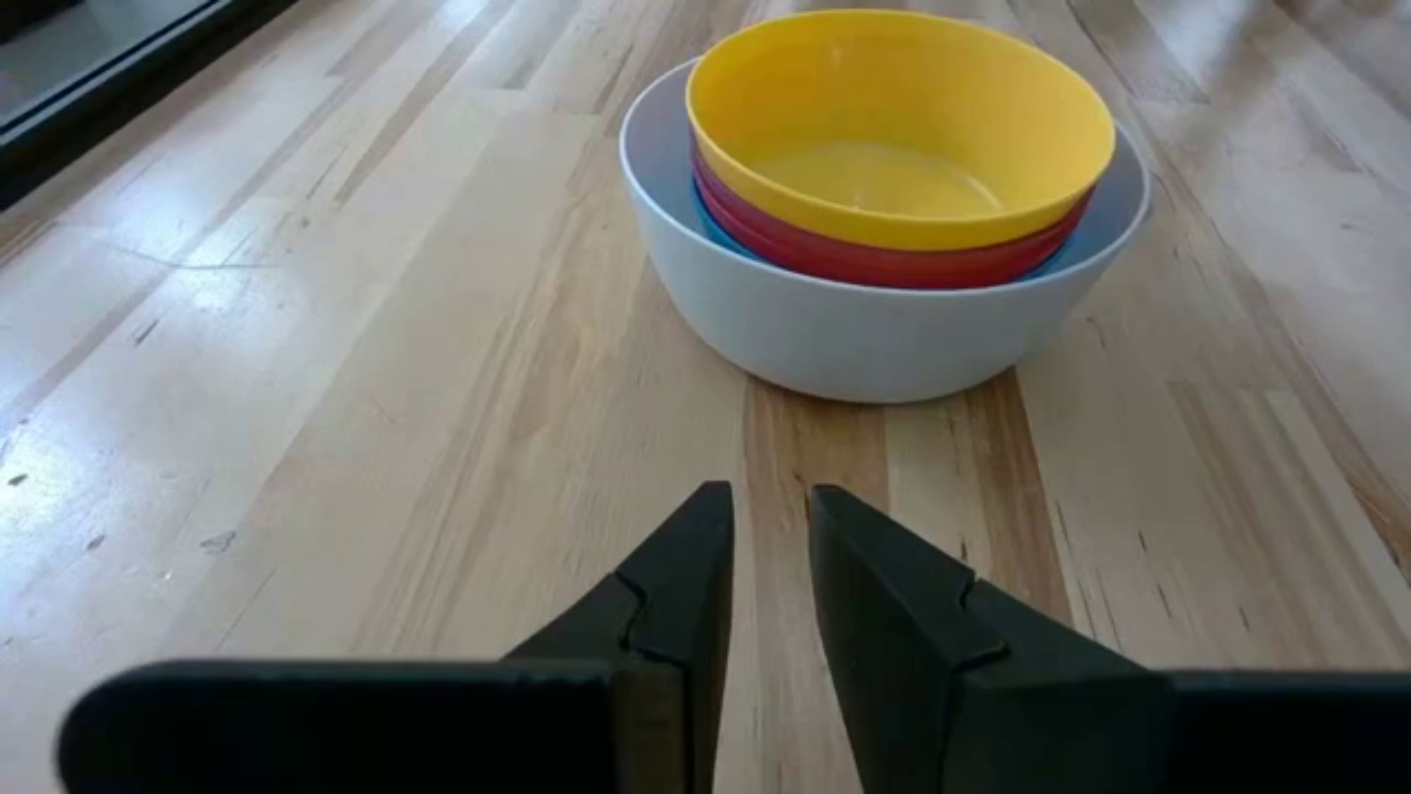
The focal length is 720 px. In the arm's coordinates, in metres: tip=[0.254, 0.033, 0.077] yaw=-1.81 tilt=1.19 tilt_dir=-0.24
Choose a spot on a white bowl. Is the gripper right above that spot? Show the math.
White bowl: pixel (849, 342)
Going straight down, the gripper lands at: (757, 737)
Gap right in the image ≈ 0.026 m
Gap up in the image ≈ 0.084 m
Image right, in the arm's axes = (cos(yaw), sin(yaw)) = (cos(-1.81), sin(-1.81)) = (-0.237, -0.972)
Image up, in the arm's axes = (-sin(yaw), cos(yaw)) = (0.972, -0.237)
Move = gap right · image right + gap up · image up = 0.026 · (-0.237, -0.972) + 0.084 · (0.972, -0.237) = (0.075, -0.045) m
New position = tip + move = (0.254, 0.033) + (0.075, -0.045) = (0.329, -0.012) m
Distance to move = √(0.075² + (-0.045)²) = 0.087 m
Lined up (within 0.02 m)? 0.087 ≥ 0.02, so no
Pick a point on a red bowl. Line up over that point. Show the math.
Red bowl: pixel (805, 252)
Going straight down, the gripper lands at: (757, 737)
Gap right in the image ≈ 0.013 m
Gap up in the image ≈ 0.092 m
Image right, in the arm's axes = (cos(yaw), sin(yaw)) = (cos(-1.81), sin(-1.81)) = (-0.237, -0.972)
Image up, in the arm's axes = (-sin(yaw), cos(yaw)) = (0.972, -0.237)
Move = gap right · image right + gap up · image up = 0.013 · (-0.237, -0.972) + 0.092 · (0.972, -0.237) = (0.086, -0.034) m
New position = tip + move = (0.254, 0.033) + (0.086, -0.034) = (0.340, -0.001) m
Distance to move = √(0.086² + (-0.034)²) = 0.092 m
Lined up before moving (within 0.02 m)? 0.092 ≥ 0.02, so no
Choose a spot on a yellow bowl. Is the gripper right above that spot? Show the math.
Yellow bowl: pixel (894, 124)
Going straight down, the gripper lands at: (757, 737)
Gap right in the image ≈ 0.055 m
Gap up in the image ≈ 0.189 m
Image right, in the arm's axes = (cos(yaw), sin(yaw)) = (cos(-1.81), sin(-1.81)) = (-0.237, -0.972)
Image up, in the arm's axes = (-sin(yaw), cos(yaw)) = (0.972, -0.237)
Move = gap right · image right + gap up · image up = 0.055 · (-0.237, -0.972) + 0.189 · (0.972, -0.237) = (0.171, -0.098) m
New position = tip + move = (0.254, 0.033) + (0.171, -0.098) = (0.425, -0.065) m
Distance to move = √(0.171² + (-0.098)²) = 0.197 m
Lined up (within 0.02 m)? 0.197 ≥ 0.02, so no
